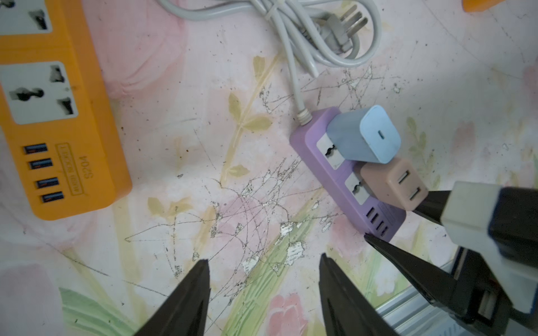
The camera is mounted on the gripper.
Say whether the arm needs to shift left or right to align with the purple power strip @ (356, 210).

Right

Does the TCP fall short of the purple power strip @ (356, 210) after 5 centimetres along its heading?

Yes

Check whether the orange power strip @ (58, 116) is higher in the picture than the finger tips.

Yes

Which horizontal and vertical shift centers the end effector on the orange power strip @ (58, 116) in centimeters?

13.8 centimetres left, 5.8 centimetres up

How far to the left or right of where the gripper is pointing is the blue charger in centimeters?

7.7 centimetres right

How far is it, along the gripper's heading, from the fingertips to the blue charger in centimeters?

7.7 centimetres

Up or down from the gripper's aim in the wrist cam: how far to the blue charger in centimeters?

3.9 centimetres up

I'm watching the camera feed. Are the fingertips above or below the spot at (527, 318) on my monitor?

Above

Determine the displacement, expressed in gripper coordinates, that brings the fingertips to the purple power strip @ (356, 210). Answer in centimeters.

9.7 centimetres right, 4.4 centimetres down, 9.5 centimetres forward

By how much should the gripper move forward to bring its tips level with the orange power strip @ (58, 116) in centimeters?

6.3 centimetres

